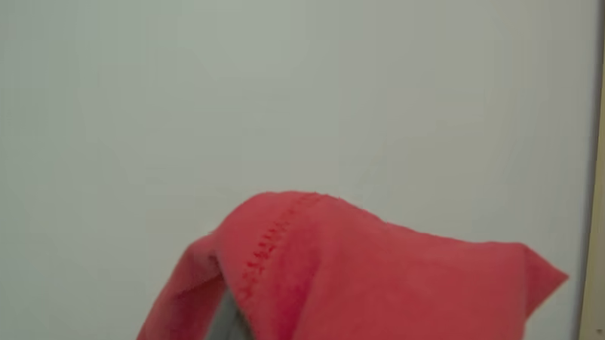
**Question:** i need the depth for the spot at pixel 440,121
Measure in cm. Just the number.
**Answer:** 60.2

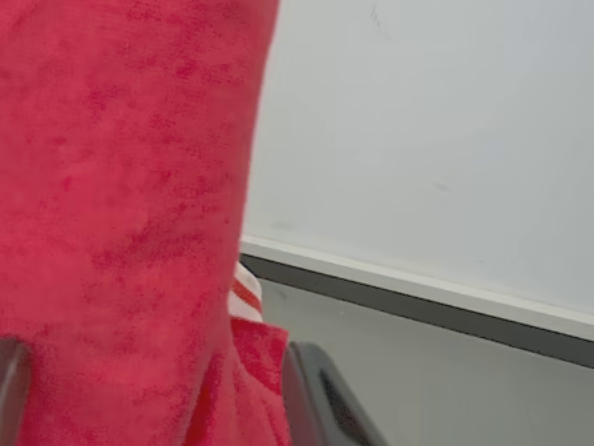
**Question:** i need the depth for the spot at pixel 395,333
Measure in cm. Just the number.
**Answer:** 87.3

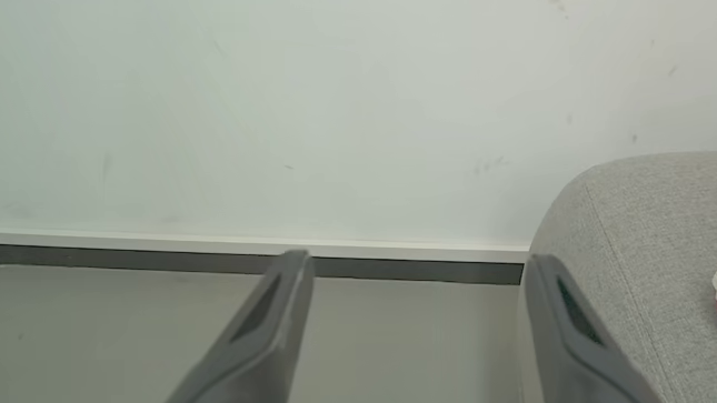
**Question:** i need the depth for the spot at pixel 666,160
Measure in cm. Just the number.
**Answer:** 43.9

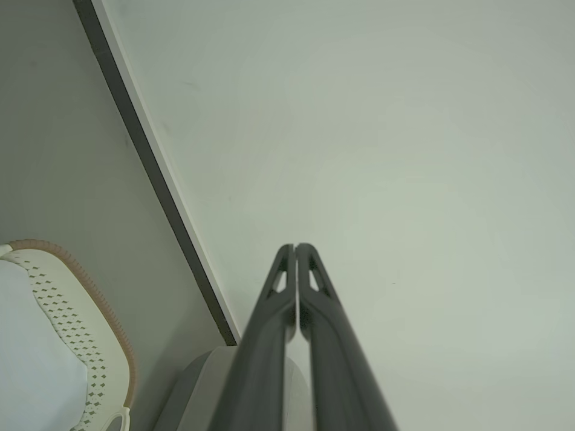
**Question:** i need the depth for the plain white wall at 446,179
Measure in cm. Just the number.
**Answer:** 68.6

